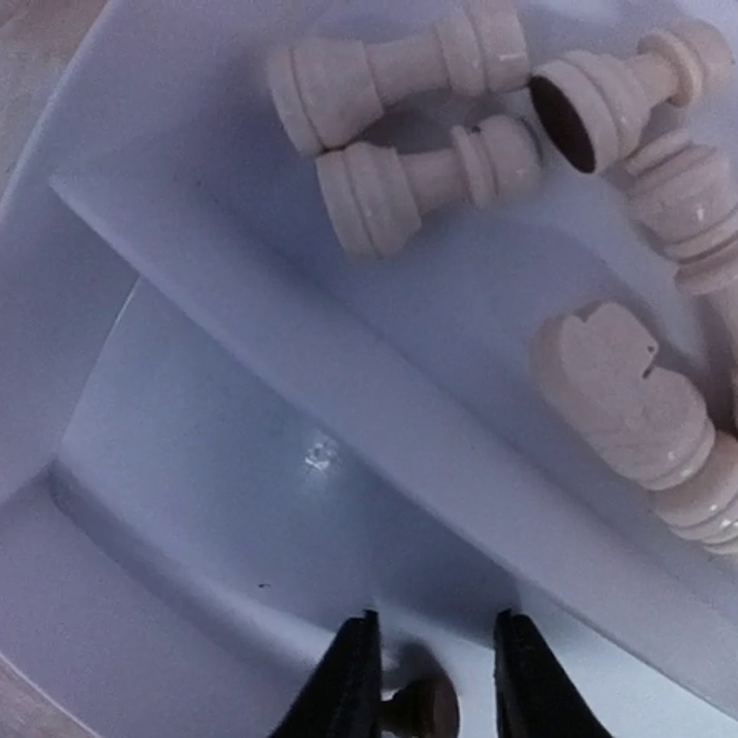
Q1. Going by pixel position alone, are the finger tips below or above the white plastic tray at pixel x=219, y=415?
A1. In the image, the finger tips are below the white plastic tray at pixel x=219, y=415.

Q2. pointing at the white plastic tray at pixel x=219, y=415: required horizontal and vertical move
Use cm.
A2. Move the gripper 3.7 centimetres to the left and 4.2 centimetres up.

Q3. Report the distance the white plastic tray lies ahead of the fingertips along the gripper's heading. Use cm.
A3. About 1.2 centimetres.

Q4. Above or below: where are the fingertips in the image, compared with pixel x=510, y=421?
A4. The fingertips appear below pixel x=510, y=421 in the image.

